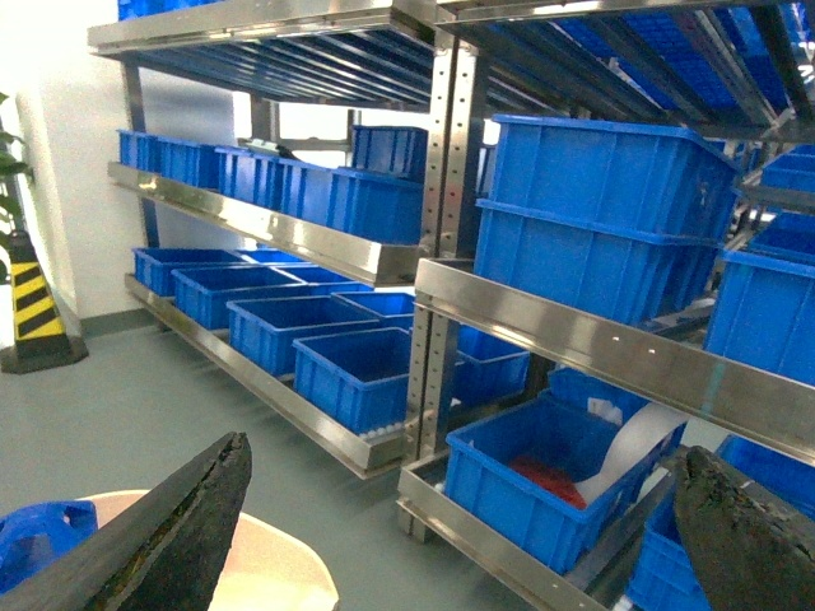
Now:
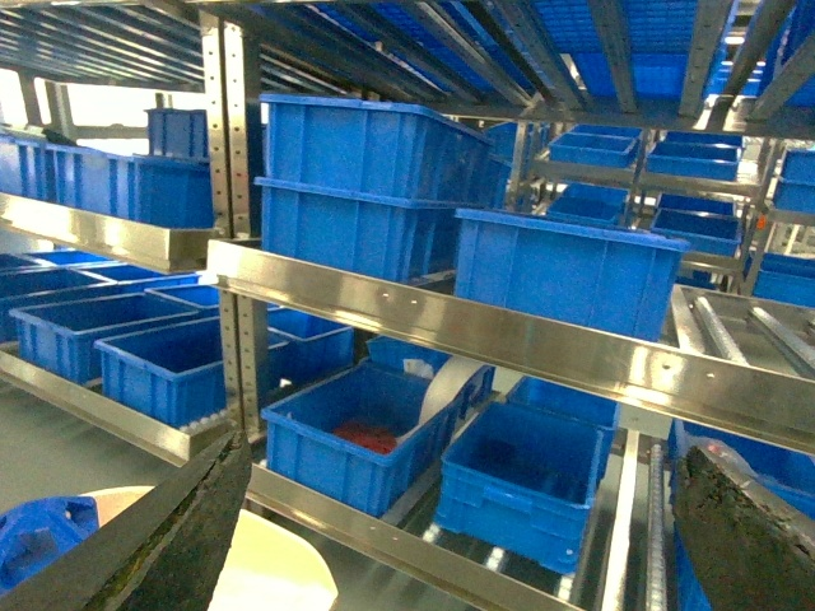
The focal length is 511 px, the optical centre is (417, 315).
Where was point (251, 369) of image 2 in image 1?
[436, 389]
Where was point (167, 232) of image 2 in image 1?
[378, 246]
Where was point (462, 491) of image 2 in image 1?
[668, 570]
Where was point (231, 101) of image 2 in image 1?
[455, 120]
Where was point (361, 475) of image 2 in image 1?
[548, 525]
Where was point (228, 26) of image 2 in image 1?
[463, 46]
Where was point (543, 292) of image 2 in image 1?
out of view
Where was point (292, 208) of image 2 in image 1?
[514, 233]
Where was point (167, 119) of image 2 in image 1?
[372, 135]
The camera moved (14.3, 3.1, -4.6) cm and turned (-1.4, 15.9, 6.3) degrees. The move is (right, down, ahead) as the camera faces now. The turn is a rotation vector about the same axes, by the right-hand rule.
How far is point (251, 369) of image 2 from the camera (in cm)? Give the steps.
Same point in image 1: (436, 389)
Lens distortion: small
With the camera's turn undone = (436, 389) rotated by (1.4, -15.9, -6.3) degrees = (300, 383)
Parallax in x = 300 - 251 = 49 px
Pixels from centre = 300 - 417 = -117 px
Depth = (focal length * move right - pixels from centre * move ahead) / parallax = (511 * 14.3 - (-117) * (-4.6)) / 49 = (7307.3 - 538.2) / 49 = 6769.1 / 49 = 138.1 cm
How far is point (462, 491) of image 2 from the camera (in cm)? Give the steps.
Same point in image 1: (668, 570)
Lens distortion: small
With the camera's turn undone = (668, 570) rotated by (1.4, -15.9, -6.3) degrees = (530, 513)
Parallax in x = 530 - 462 = 68 px
Pixels from centre = 530 - 417 = 113 px
Depth = (focal length * move right - pixels from centre * move ahead) / parallax = (511 * 14.3 - 113 * (-4.6)) / 68 = (7307.3 - (-519.8)) / 68 = 7827.1 / 68 = 115.1 cm
